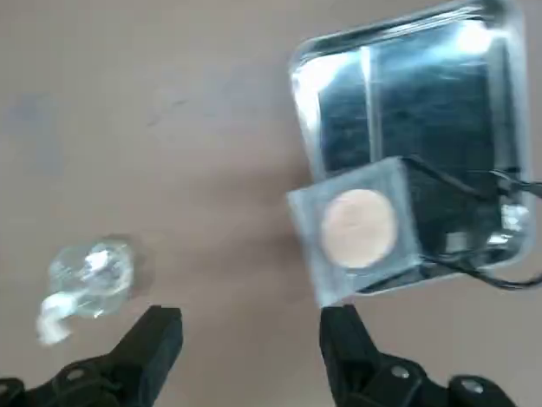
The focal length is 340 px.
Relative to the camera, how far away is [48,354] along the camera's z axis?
0.40m

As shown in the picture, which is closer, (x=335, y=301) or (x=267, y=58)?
(x=267, y=58)

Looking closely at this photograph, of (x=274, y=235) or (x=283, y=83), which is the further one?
(x=274, y=235)

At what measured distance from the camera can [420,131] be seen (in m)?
0.34

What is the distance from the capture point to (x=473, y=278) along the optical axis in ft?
1.24

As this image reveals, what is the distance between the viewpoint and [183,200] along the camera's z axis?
0.36 m

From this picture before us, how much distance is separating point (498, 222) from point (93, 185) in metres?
0.44

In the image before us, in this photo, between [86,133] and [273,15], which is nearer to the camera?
[273,15]

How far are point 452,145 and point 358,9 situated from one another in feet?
0.54

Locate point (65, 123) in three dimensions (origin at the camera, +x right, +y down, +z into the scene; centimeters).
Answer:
(-21.0, -8.2, 34.3)

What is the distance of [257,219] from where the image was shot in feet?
1.19

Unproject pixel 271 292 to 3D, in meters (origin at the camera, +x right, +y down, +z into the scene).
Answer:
(0.001, 0.102, 0.382)

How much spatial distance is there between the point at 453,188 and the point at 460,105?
85 mm

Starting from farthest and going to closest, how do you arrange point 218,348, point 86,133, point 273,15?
point 218,348
point 86,133
point 273,15

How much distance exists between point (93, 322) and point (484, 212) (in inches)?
18.14

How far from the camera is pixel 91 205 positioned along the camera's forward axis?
36.1 centimetres

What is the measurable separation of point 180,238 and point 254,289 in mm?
101

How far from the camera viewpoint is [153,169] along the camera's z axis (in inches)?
13.89

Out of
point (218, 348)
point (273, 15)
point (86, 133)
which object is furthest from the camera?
point (218, 348)

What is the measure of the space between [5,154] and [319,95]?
330 millimetres

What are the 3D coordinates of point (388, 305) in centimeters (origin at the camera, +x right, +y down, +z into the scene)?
(13.6, 11.8, 38.5)

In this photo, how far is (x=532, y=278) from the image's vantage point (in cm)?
37.6

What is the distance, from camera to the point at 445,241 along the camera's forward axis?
366 mm
